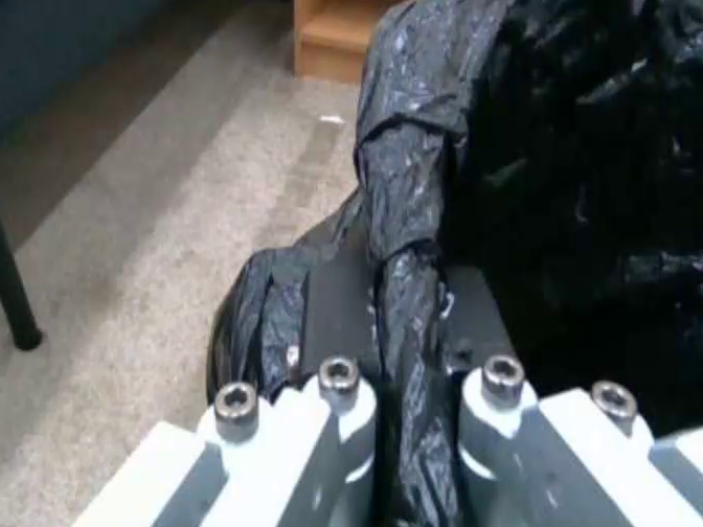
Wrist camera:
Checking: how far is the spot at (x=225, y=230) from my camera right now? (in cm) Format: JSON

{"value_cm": 71.0}

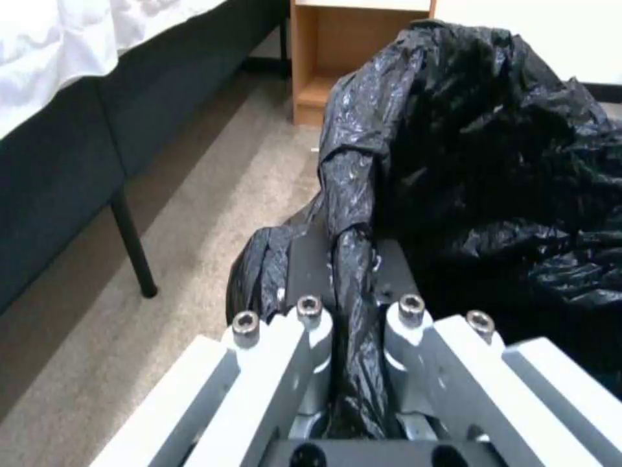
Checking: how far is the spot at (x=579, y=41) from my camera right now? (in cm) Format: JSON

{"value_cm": 108.0}

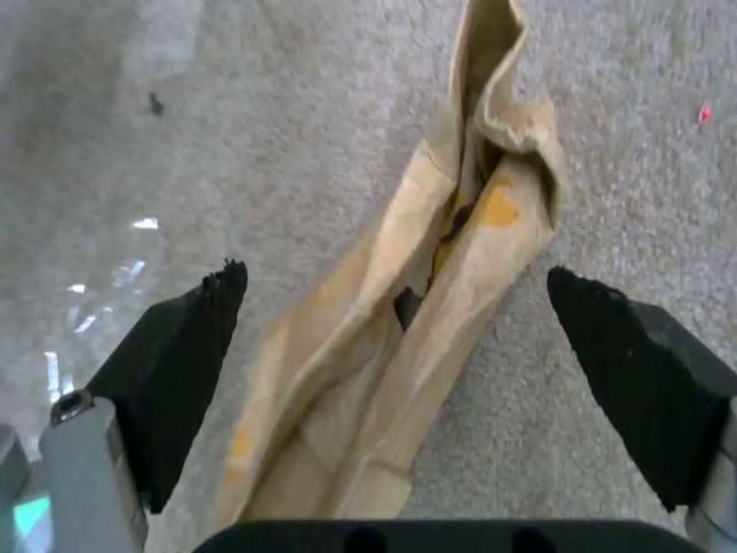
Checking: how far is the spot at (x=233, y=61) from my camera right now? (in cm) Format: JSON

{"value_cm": 22.8}

